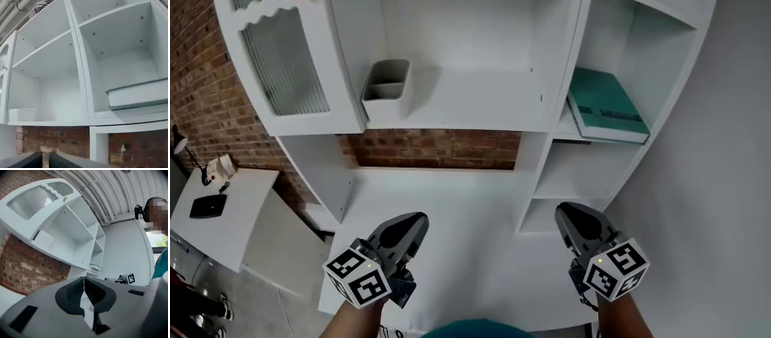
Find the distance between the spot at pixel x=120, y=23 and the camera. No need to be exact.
The spot at pixel x=120, y=23 lies at roughly 0.37 meters from the camera.

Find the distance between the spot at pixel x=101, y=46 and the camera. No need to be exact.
The spot at pixel x=101, y=46 lies at roughly 0.47 meters from the camera.

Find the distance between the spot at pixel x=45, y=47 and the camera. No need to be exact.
The spot at pixel x=45, y=47 lies at roughly 0.41 meters from the camera.

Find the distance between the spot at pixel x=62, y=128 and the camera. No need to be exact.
The spot at pixel x=62, y=128 lies at roughly 0.58 meters from the camera.

